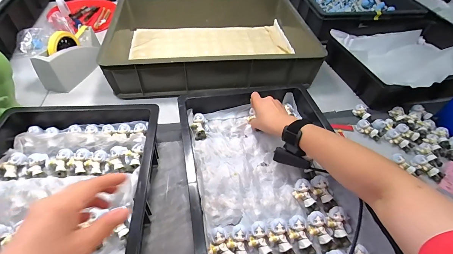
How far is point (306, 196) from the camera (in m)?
0.454
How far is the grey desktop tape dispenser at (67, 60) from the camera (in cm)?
72.7
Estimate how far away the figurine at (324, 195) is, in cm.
47.4
